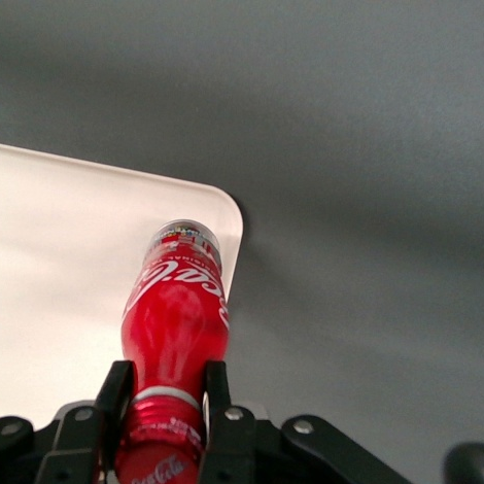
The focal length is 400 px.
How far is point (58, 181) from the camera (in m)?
0.35
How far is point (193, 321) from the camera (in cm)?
16.4
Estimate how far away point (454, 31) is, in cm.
30.7
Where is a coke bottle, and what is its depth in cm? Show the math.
Pixel: (173, 330)
Edge pixels: (124, 355), (221, 359)
Apparent span = sqrt((221 - 124)**2 + (359 - 355)**2) = 97 px
Physical span ~ 3.9 cm
Depth = focal length * physical span / apparent span = 400 * 3.9 / 97 = 16.1 cm
